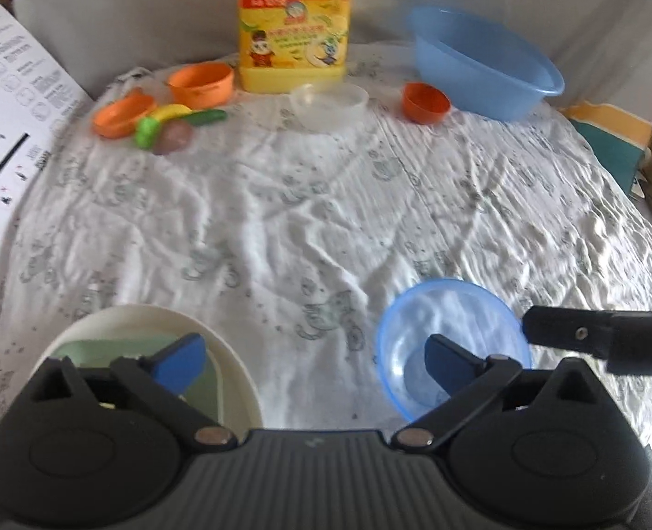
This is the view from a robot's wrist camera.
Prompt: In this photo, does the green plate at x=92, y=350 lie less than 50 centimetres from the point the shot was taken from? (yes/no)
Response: yes

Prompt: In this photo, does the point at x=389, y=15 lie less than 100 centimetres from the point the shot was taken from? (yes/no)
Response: yes

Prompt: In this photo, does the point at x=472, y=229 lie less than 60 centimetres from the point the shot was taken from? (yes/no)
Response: yes

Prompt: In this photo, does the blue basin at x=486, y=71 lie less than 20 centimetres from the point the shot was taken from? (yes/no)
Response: no

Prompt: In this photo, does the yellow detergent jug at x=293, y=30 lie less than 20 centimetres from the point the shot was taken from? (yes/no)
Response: no

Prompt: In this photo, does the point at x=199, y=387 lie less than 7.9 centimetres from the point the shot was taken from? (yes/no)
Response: no

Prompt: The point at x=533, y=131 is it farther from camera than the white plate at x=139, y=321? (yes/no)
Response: yes

